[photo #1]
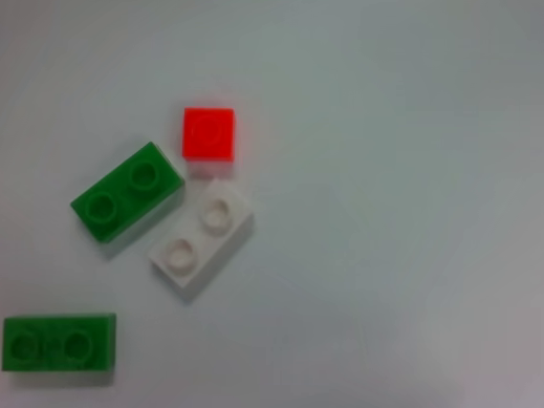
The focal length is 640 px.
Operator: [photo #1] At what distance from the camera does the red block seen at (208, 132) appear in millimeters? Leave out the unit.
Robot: 195
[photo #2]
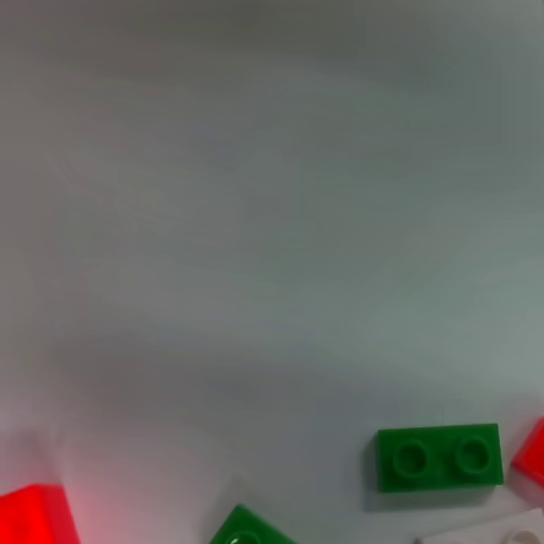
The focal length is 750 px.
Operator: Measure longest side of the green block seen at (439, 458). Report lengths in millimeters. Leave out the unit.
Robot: 31
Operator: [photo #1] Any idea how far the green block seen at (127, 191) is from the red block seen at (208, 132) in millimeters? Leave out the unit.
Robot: 30
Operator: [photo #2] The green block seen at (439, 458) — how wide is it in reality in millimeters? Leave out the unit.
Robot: 16
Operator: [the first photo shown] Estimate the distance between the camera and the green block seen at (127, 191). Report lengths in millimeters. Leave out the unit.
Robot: 193
